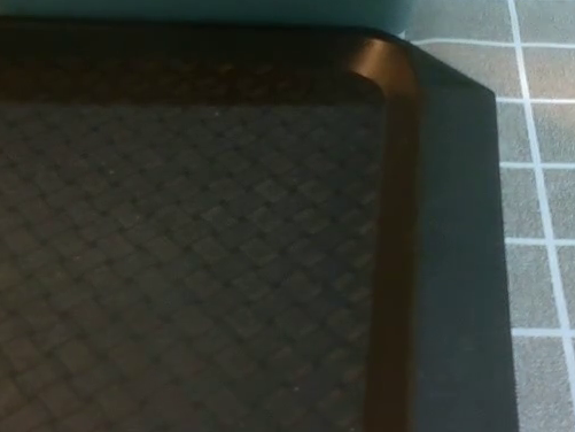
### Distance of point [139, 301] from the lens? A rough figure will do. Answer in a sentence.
Seen from the camera, point [139, 301] lies at a depth of 329 mm.

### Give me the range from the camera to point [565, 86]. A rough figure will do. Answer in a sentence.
Point [565, 86] lies at roughly 404 mm from the camera.

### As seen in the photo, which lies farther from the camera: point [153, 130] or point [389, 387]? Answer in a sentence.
Between point [389, 387] and point [153, 130], the one that lies farther from the camera is point [153, 130].

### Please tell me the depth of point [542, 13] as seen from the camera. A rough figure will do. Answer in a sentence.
Looking through the camera, point [542, 13] is about 445 mm away.

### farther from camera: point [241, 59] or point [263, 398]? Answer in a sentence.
Of the pair point [241, 59] and point [263, 398], the one farther out is point [241, 59].

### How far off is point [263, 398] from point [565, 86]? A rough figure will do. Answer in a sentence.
As the crow flies, point [565, 86] to point [263, 398] is 189 mm.

